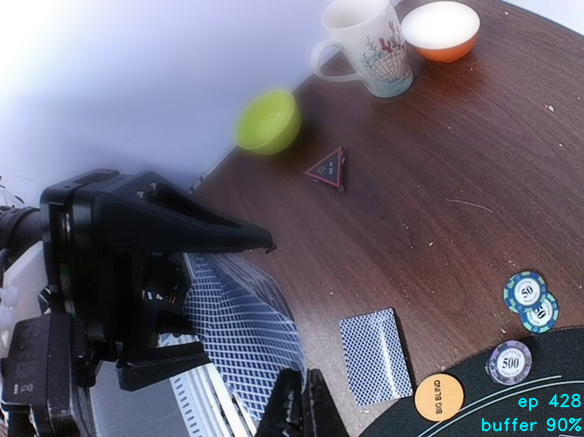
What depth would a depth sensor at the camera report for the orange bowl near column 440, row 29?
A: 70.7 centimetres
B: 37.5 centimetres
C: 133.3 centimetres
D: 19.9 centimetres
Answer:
B: 37.5 centimetres
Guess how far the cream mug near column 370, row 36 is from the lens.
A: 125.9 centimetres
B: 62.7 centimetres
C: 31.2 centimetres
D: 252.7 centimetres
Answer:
C: 31.2 centimetres
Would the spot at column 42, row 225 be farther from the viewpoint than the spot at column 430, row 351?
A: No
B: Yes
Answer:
A: No
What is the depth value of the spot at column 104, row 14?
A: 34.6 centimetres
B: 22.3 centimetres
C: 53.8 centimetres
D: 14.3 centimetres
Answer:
A: 34.6 centimetres
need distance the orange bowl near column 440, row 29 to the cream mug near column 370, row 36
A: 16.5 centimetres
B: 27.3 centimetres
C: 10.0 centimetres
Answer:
A: 16.5 centimetres
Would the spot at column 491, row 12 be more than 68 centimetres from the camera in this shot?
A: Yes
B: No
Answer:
B: No
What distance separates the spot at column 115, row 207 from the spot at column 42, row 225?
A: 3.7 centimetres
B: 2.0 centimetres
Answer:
A: 3.7 centimetres
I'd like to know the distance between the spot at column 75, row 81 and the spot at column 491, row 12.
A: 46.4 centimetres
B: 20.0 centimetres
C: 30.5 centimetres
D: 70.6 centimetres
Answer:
D: 70.6 centimetres
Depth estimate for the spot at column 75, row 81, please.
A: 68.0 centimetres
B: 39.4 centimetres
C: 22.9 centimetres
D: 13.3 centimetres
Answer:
B: 39.4 centimetres
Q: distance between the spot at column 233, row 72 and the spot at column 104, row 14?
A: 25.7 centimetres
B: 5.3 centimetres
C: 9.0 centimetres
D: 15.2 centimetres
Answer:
A: 25.7 centimetres
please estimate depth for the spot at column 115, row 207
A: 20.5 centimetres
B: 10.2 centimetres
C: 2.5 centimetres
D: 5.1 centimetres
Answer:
B: 10.2 centimetres
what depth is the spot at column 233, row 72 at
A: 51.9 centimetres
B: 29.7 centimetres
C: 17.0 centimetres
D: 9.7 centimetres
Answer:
A: 51.9 centimetres
